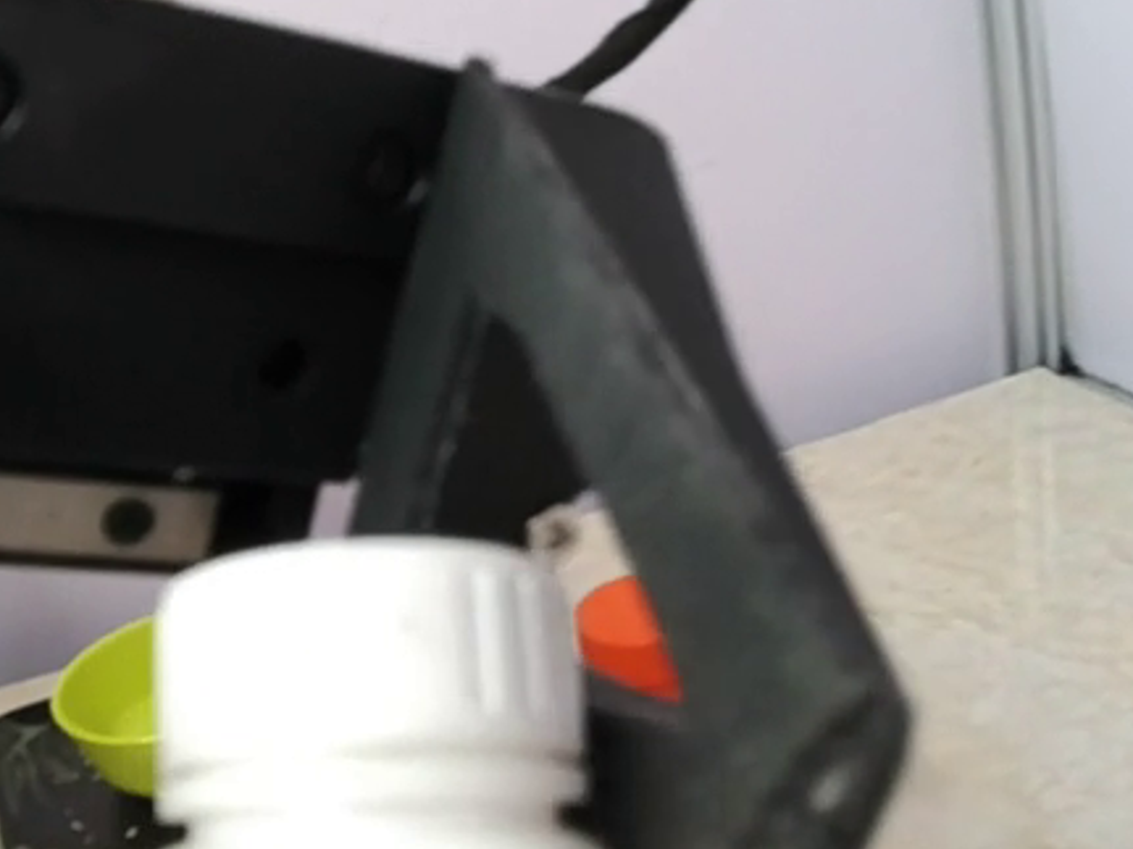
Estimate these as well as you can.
[INFO] the ribbed white cap length: 0.03 meters.
[INFO] the white bottle camera distance: 0.08 meters.
